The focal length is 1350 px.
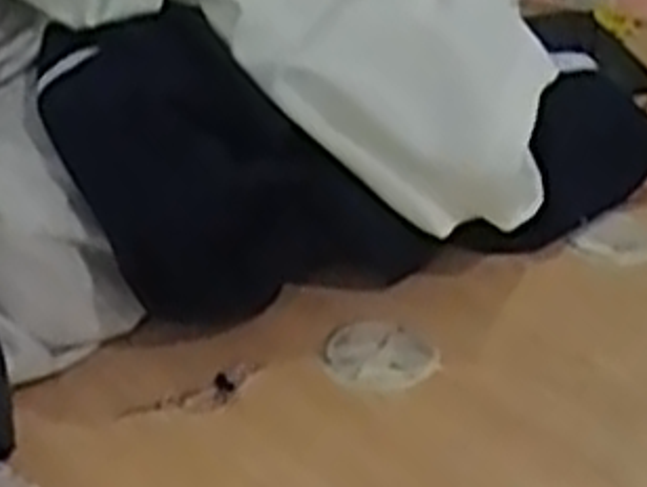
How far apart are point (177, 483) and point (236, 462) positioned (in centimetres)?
3.4

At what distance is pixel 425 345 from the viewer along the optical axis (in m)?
0.763

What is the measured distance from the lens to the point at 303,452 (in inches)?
26.89

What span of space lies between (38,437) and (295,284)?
18.3 cm

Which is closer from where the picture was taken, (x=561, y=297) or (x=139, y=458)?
(x=139, y=458)

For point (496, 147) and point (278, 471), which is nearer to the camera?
point (278, 471)

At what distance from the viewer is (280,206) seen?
2.565ft

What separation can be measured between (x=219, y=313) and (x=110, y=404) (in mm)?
93

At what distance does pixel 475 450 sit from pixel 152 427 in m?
0.167

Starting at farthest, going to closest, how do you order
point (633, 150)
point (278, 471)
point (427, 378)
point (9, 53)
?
point (633, 150)
point (9, 53)
point (427, 378)
point (278, 471)

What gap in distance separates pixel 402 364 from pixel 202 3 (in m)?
0.247

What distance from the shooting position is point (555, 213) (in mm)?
838

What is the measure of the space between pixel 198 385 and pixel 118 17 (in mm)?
225

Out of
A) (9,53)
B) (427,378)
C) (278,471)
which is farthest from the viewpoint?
(9,53)

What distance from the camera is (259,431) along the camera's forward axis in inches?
27.55

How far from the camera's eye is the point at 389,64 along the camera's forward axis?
773 millimetres

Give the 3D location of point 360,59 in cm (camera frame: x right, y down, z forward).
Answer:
(2.1, -10.7, 77.9)

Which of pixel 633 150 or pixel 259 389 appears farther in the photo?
pixel 633 150

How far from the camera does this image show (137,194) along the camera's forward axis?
750mm

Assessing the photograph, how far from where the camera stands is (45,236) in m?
0.734

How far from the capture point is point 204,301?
78.5cm

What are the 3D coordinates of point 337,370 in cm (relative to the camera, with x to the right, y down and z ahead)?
(0.7, 6.9, 73.8)

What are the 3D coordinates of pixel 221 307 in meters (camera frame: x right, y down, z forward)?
(-0.059, 0.037, 0.787)
